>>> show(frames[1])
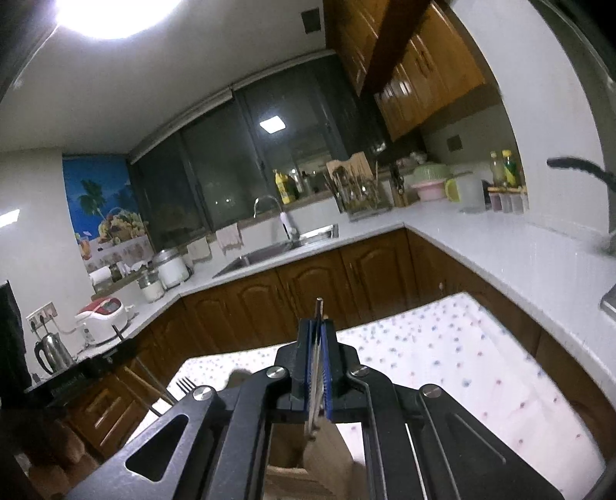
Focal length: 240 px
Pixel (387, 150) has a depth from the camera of 5.3 ft.
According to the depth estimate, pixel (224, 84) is 4.8 ft from the camera.
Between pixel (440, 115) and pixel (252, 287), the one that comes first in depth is pixel (440, 115).
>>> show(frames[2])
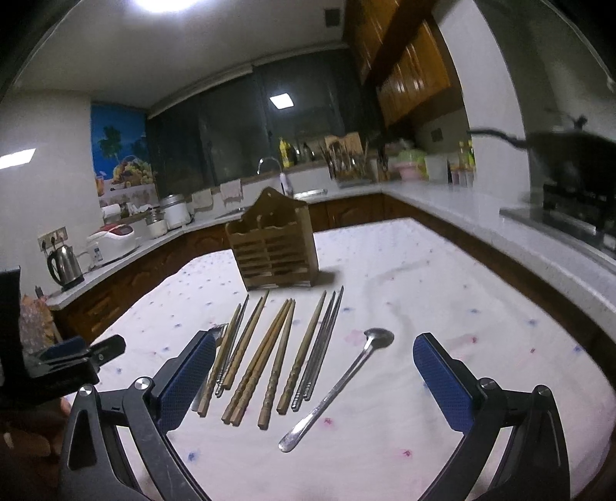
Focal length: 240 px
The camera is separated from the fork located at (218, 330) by 1.1 ft.
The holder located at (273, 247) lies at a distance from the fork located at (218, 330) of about 0.6 ft.
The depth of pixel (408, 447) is 0.4 ft.
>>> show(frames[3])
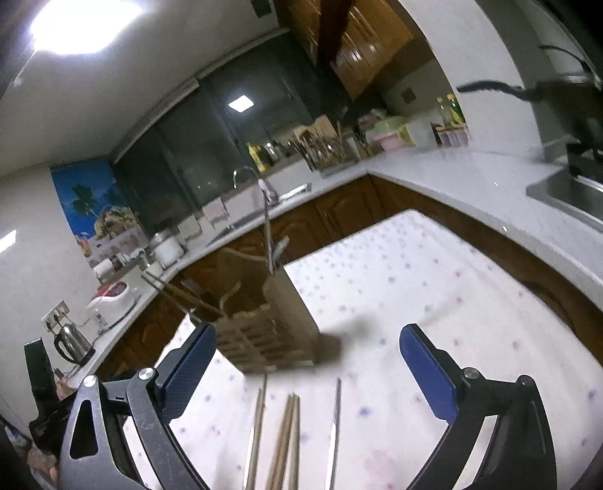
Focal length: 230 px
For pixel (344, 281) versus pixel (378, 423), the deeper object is pixel (344, 281).
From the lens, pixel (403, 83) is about 3.7 ft away.
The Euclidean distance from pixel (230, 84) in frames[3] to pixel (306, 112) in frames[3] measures 2.5 ft.
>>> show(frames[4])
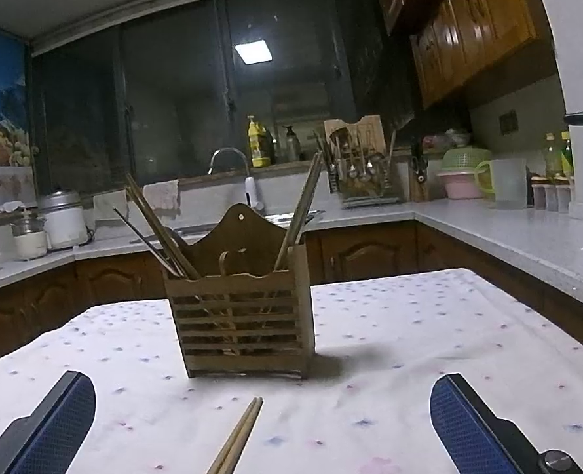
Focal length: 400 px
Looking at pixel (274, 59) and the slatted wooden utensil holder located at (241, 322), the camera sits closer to the slatted wooden utensil holder located at (241, 322).
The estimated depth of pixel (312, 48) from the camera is 6.8 ft.
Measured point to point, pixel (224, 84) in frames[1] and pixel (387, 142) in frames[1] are 4.8 ft apart.
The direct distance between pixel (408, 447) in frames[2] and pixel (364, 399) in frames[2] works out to 0.2 ft.
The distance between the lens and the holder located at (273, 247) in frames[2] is 1.3 ft.
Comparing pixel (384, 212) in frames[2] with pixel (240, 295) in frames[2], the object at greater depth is pixel (384, 212) in frames[2].
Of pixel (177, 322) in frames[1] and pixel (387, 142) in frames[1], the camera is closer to pixel (177, 322) in frames[1].
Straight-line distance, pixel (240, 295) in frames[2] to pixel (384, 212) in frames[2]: 3.9 ft.
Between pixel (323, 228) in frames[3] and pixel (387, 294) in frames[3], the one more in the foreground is pixel (387, 294) in frames[3].
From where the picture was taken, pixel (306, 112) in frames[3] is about 5.4 ft away.
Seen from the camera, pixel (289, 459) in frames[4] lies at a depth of 0.9 ft.
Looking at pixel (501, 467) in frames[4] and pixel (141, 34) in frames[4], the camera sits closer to pixel (501, 467) in frames[4].
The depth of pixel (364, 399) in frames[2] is 0.6 ft.
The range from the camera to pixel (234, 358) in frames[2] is 0.9 ft.
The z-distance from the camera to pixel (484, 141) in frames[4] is 6.1 ft.
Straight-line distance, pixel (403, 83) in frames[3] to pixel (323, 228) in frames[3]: 3.8 ft.
